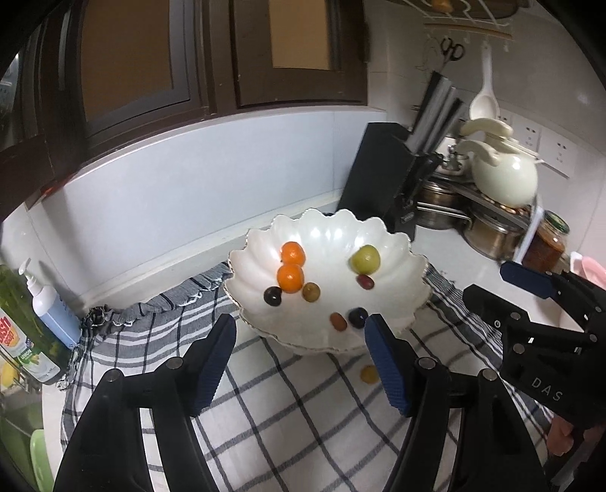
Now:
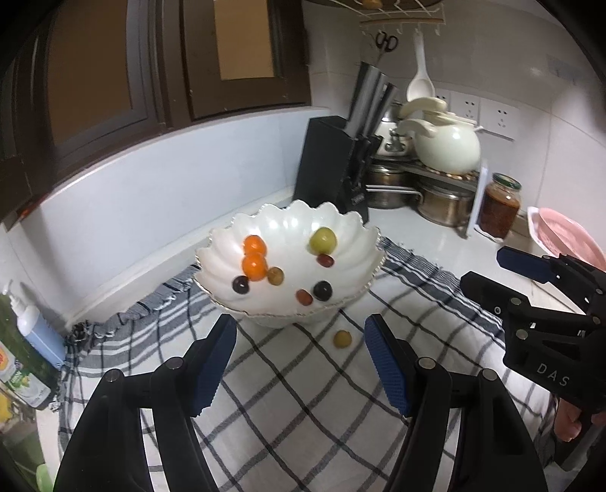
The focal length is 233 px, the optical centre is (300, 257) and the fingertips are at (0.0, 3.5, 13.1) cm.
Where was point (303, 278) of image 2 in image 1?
[339, 299]
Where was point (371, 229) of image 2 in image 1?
[418, 256]
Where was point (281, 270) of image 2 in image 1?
[318, 286]
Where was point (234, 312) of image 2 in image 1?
[261, 329]
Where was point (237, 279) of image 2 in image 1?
[270, 290]
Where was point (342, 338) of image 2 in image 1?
[369, 374]
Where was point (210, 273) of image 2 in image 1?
[241, 279]
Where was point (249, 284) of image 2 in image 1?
[282, 297]
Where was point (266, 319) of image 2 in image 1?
[294, 340]
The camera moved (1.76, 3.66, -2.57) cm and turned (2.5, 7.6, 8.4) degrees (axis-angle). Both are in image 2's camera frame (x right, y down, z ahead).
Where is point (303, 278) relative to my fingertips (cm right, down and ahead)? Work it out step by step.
Same point in image 1: (339, 299)
Lens distortion: small
With the camera's turn undone = (339, 299) rotated by (-2.5, -7.6, -8.4) degrees = (314, 305)
Parallax in y = 305 - 278 = 27 px
Pixels from centre = 305 - 257 = 48 px
Depth = (focal length * move down - pixels from centre * move ahead) / parallax = (233 * 3.66 - 48 * (-2.57)) / 27 = (852.78 - (-123.36)) / 27 = 976.14 / 27 = 36.2 cm
Right of the camera = (x - centre x) * depth / focal length = (303 - 300) * 36.2 / 233 = 0.5 cm
Down from the camera = (y - centre y) * depth / focal length = (278 - 257) * 36.2 / 233 = 3.3 cm
From the fingertips = (right, down, depth) - fingertips = (0.5, 3.3, 36.2) - (0.0, 3.5, 13.1) = (0.5, -0.2, 23.1) cm
Between the fingers? no
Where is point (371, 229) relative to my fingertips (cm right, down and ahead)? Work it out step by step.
Same point in image 1: (418, 256)
Lens distortion: small
With the camera's turn undone = (418, 256) rotated by (-2.5, -7.6, -8.4) degrees = (381, 252)
Parallax in y = 252 - 229 = 23 px
Pixels from centre = 252 - 257 = -5 px
Depth = (focal length * move down - pixels from centre * move ahead) / parallax = (233 * 3.66 - (-5) * (-2.57)) / 23 = (852.78 - 12.85) / 23 = 839.93 / 23 = 36.5 cm
Right of the camera ~ 11.5 cm
Down from the camera ~ -4.6 cm
From the fingertips = (right, down, depth) - fingertips = (11.5, -4.6, 36.5) - (0.0, 3.5, 13.1) = (11.5, -8.1, 23.4) cm
Between the fingers? no
